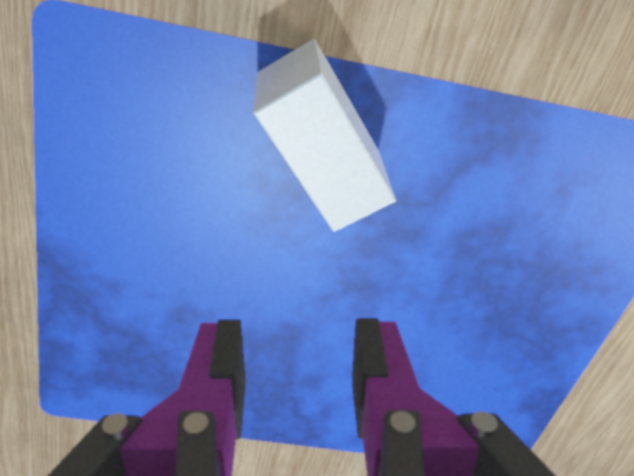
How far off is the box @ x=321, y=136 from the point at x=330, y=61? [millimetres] 50 mm
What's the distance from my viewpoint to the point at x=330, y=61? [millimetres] 240 mm
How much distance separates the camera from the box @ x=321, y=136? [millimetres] 208 mm
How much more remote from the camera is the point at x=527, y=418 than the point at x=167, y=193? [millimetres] 107 mm
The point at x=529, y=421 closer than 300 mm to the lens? no
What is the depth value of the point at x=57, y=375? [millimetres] 335 mm
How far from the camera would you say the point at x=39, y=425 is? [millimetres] 359 mm
